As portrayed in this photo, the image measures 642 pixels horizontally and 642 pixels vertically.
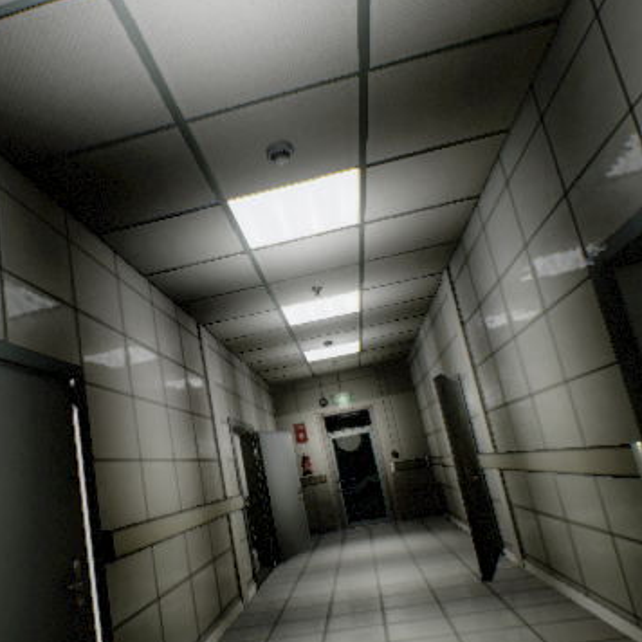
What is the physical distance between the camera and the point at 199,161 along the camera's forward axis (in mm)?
3585

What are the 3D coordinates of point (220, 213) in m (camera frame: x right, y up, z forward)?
(-0.77, 0.79, 4.30)

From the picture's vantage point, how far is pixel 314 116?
342 cm

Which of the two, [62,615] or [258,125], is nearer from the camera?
[62,615]

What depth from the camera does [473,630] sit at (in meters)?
4.34

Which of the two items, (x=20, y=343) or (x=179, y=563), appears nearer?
(x=20, y=343)

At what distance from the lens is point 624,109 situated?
2.79 meters

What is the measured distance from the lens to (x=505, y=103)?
12.5 feet

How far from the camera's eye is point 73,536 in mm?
2868

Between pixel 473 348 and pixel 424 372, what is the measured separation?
4.03 metres

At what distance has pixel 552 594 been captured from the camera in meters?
5.03

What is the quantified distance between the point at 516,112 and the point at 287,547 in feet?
23.8

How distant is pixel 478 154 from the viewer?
436 centimetres

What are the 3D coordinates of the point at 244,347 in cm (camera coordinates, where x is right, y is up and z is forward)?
(-120, -41, 866)

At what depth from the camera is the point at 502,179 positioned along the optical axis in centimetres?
452

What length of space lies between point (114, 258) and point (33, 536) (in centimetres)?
252

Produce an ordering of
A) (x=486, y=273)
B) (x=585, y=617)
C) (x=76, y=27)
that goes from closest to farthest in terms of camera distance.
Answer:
(x=76, y=27)
(x=585, y=617)
(x=486, y=273)

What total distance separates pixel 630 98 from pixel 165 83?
209cm

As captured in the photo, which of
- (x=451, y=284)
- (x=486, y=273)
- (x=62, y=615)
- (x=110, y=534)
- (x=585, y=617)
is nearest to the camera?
(x=62, y=615)

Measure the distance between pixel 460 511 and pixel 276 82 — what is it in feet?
27.1

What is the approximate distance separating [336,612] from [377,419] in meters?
7.27

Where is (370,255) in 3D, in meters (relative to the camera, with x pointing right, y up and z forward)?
(0.45, 0.64, 5.91)

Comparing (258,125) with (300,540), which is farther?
(300,540)
